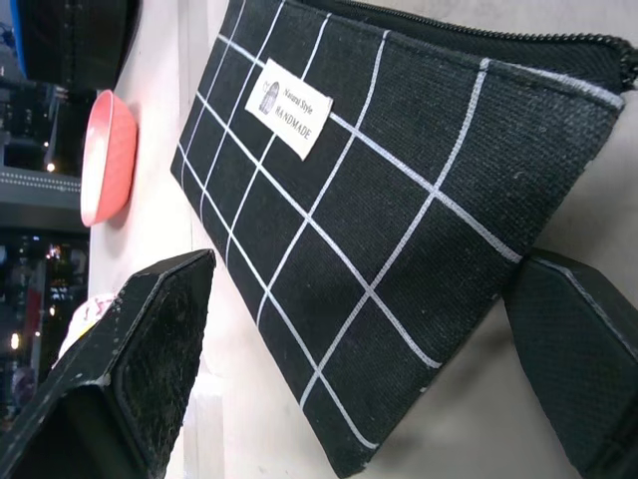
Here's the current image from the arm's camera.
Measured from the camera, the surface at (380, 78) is 10.4 cm away.
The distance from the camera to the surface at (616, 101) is 6.4 cm.
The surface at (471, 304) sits 8.3 cm from the camera.
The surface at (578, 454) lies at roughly 6.8 cm from the camera.
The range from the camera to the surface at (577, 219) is 7.8 cm.
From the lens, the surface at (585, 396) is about 6.6 cm away.
